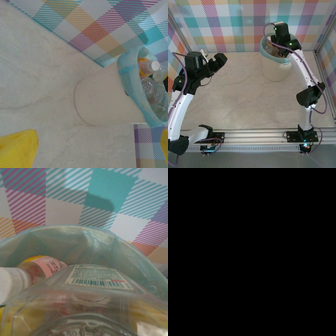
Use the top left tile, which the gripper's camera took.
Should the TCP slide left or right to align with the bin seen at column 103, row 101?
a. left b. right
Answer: b. right
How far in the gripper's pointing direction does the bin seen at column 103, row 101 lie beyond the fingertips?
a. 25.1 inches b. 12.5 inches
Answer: b. 12.5 inches
